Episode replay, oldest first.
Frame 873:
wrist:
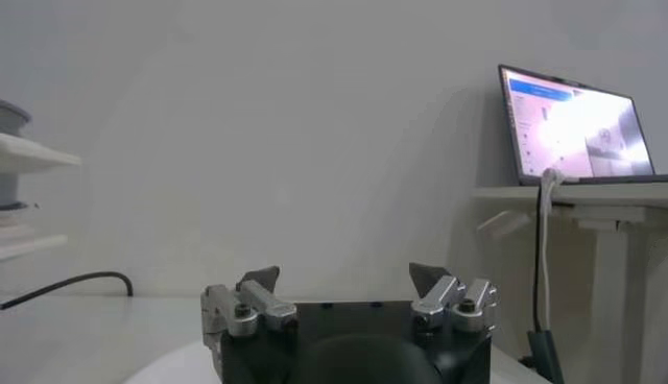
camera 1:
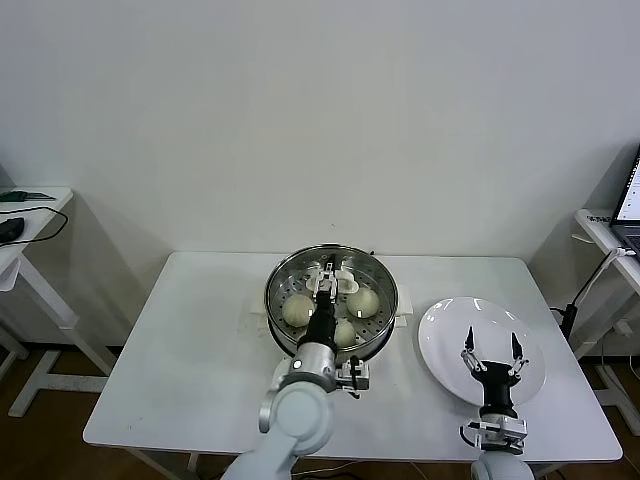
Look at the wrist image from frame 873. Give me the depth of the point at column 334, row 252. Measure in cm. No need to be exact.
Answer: 61 cm.
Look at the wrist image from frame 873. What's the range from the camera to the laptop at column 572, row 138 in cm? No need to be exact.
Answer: 67 cm.
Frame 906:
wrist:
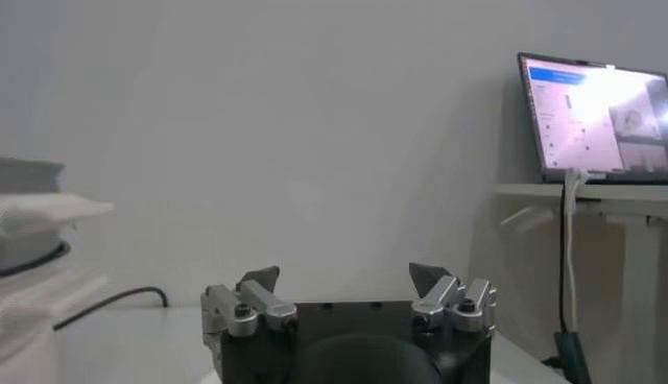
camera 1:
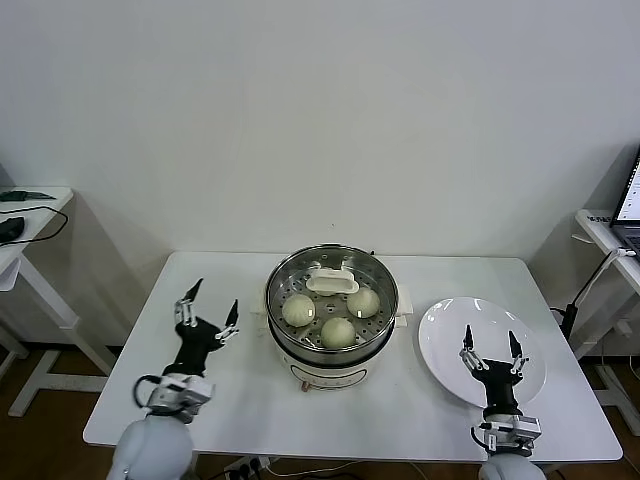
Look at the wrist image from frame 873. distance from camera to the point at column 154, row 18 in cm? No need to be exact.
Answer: 54 cm.
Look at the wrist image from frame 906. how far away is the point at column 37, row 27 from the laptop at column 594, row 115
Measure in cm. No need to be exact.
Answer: 96 cm.
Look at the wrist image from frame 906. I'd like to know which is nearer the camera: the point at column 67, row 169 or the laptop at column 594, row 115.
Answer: The point at column 67, row 169.
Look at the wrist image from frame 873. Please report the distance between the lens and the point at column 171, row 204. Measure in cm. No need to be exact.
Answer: 55 cm.
